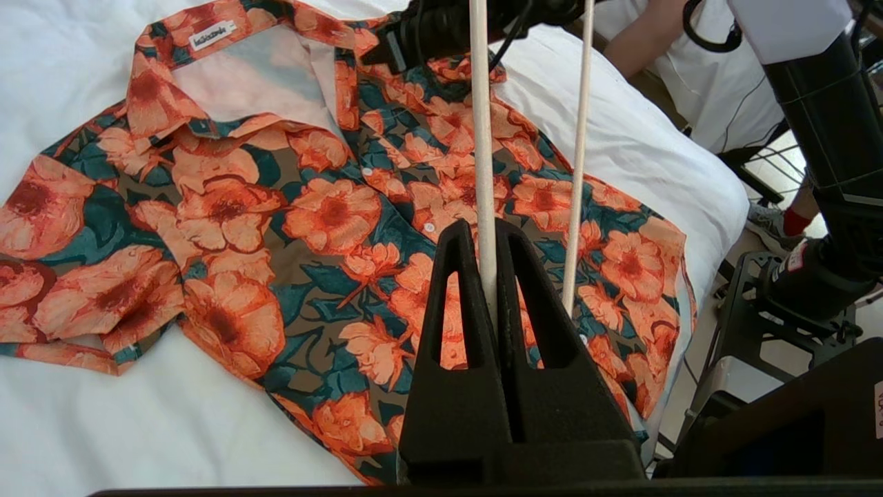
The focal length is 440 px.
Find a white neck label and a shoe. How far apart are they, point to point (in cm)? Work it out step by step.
White neck label: at (222, 30), depth ≈ 54.1 cm
Shoe: at (764, 225), depth ≈ 165.2 cm
Difference across the image ≈ 149.5 cm
Depth difference = 165.2 - 54.1 = 111.1 cm
Distance = √(difference across the image² + depth difference²) = √(149.5² + 111.1²) = 186.3 cm
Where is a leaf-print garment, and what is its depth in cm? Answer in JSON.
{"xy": [234, 212], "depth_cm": 44.7}
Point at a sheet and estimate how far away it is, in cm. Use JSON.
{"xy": [161, 426], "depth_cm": 34.2}
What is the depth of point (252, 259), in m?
0.427
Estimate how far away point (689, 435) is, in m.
0.481
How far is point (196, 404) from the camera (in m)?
0.357
